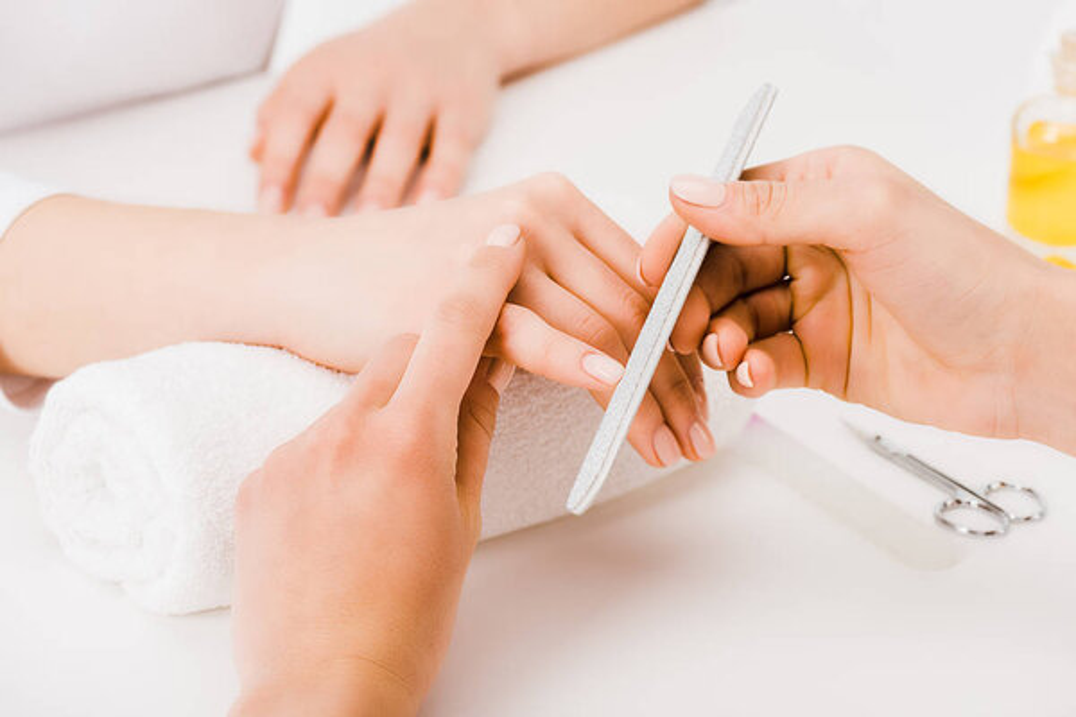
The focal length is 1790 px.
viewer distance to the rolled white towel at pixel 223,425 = 69.8 cm
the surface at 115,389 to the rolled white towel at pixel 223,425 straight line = 4.5 cm
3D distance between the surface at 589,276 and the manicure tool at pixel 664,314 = 8.5 cm
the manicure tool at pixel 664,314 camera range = 68.3 cm
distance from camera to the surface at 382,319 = 75.7 cm
